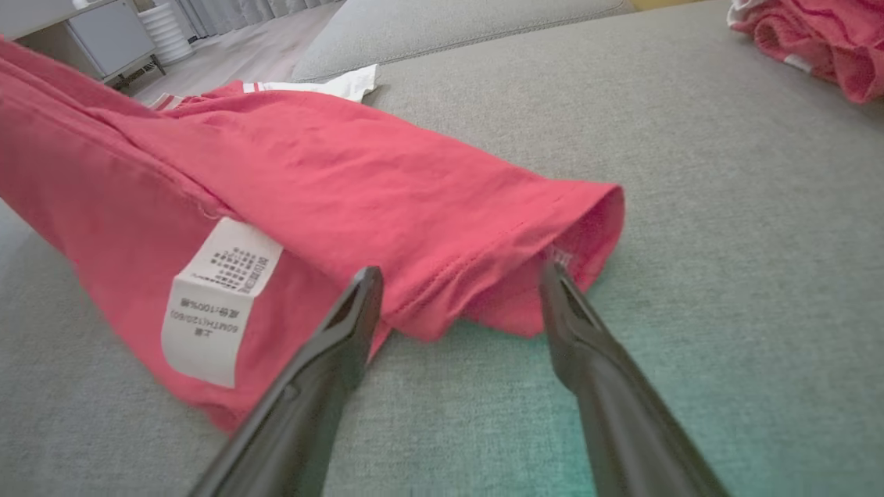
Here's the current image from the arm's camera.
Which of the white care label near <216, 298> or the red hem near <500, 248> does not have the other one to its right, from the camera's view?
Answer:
The red hem.
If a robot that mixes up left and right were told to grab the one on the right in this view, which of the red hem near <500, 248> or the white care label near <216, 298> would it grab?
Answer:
The white care label.
